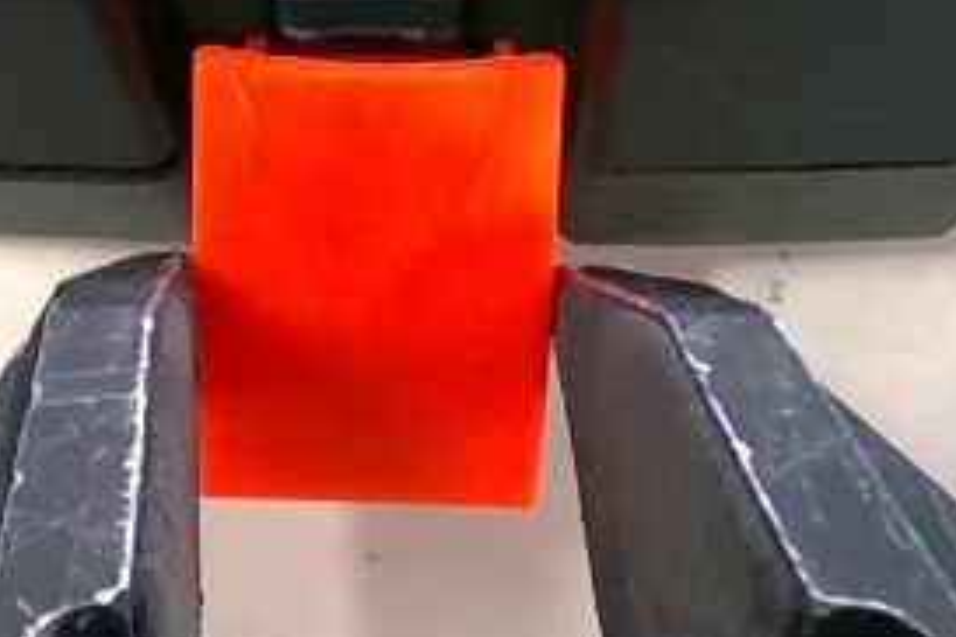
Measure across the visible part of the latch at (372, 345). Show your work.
Actual span ≈ 3.4 cm
Edges: (369, 502), (380, 58)
Span in the image = √((380 − 369)² + (502 − 58)²) = 444 px
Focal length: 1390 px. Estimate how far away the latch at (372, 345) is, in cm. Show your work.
Distance = focal length × actual span / span in the image = 1390 × 3.4 / 444 = 10.6 cm
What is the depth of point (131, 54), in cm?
10.4
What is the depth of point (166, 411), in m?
0.079
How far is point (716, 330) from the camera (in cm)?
8.2
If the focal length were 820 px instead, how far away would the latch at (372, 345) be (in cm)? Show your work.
Distance = focal length × actual span / span in the image = 820 × 3.4 / 444 = 6.3 cm
